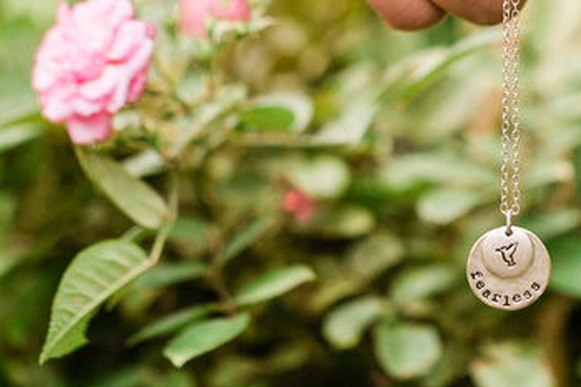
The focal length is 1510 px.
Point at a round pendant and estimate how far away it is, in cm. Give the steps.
Location: (508, 268)
Edges: (480, 299), (537, 236)
Apparent size = sqrt((537 - 480)^2 + (299 - 236)^2) = 85 px
Real size ≈ 2.2 cm
Depth = focal length * real size / apparent size = 1510 * 2.2 / 85 = 39.1 cm
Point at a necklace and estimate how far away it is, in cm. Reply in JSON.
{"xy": [508, 244], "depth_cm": 38.4}
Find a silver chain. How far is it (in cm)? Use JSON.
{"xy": [510, 45], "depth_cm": 40.7}
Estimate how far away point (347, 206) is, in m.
0.46
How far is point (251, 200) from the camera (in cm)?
45.2
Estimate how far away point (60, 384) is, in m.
0.45
